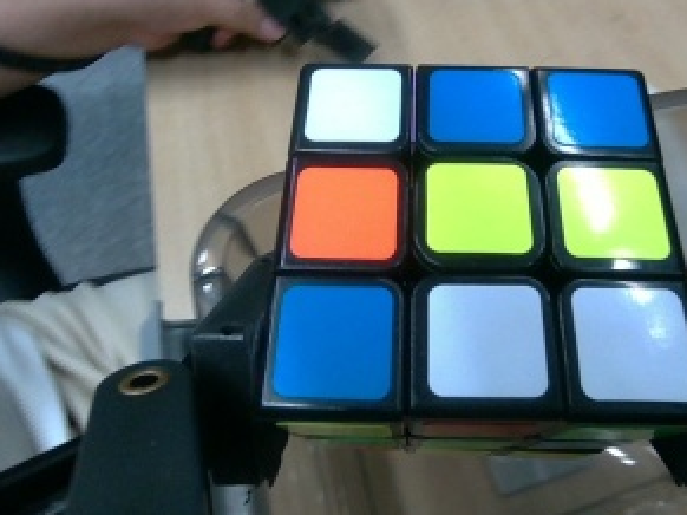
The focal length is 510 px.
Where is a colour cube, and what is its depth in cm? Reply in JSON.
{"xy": [480, 317], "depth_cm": 7.3}
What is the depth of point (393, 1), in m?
0.450
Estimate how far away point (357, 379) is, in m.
0.070
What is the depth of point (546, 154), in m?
0.084
